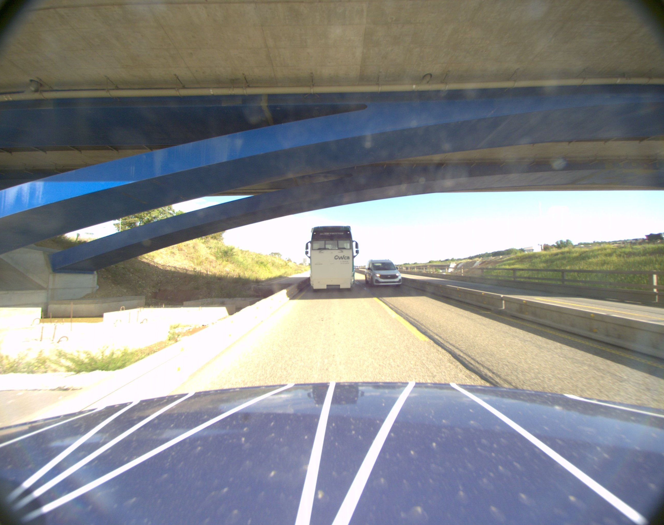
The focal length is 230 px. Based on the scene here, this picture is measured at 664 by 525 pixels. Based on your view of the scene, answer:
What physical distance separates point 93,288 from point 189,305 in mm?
5995

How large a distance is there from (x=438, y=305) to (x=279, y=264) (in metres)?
41.4

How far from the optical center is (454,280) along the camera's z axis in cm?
2339

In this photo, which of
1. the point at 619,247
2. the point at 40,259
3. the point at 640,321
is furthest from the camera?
the point at 619,247

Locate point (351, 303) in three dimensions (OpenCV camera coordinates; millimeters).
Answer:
(826, 1735, 9876)

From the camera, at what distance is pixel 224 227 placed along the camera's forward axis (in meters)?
13.4

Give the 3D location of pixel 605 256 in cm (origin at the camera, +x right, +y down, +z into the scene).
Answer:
(4787, -106, 4084)

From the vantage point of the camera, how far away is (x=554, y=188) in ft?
53.8

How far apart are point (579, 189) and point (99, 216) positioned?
27.3 m

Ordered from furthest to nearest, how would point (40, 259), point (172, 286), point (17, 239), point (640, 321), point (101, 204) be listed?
point (172, 286) > point (40, 259) > point (17, 239) > point (101, 204) > point (640, 321)

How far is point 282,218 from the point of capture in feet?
46.6

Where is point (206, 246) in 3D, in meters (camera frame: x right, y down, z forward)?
(-14.91, -1.87, 27.79)

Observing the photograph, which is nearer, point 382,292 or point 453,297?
point 453,297

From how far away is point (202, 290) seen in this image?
1812cm

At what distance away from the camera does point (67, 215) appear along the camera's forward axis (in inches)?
307

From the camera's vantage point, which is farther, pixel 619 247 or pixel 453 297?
pixel 619 247

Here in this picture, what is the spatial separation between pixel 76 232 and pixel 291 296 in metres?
8.59

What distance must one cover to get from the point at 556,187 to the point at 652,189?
280 inches

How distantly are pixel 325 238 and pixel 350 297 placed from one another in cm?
351

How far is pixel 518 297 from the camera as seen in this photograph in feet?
35.0

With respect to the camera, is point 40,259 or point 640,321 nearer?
point 640,321

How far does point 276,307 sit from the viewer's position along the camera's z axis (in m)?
8.50

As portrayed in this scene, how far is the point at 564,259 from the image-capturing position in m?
48.3
